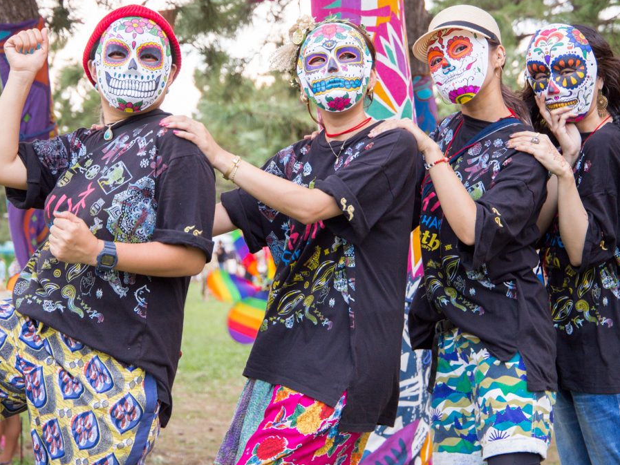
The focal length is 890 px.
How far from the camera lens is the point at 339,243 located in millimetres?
2987

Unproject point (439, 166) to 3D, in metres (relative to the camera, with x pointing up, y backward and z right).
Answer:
(0.22, -2.94, 0.43)

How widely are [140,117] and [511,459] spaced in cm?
171

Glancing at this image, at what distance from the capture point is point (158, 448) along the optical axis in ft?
24.1

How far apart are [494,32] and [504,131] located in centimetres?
40

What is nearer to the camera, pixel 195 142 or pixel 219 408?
pixel 195 142

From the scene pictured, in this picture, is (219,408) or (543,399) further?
(219,408)

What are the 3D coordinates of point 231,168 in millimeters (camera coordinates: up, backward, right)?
(205, -2870, -251)

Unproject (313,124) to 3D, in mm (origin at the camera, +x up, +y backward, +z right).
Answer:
(1667, -13683, 54)

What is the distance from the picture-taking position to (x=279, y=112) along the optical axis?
13003mm

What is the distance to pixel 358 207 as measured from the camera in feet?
9.30

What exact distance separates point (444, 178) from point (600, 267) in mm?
839

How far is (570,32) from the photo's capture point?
3.47m

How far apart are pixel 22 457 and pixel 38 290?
3942 millimetres

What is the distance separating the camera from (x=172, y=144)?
2.93 m

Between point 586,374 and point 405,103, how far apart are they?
1.94 m

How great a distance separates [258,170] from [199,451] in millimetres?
4859

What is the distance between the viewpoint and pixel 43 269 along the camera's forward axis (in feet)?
9.77

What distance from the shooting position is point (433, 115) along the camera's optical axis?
5.59 meters

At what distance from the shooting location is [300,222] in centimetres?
290
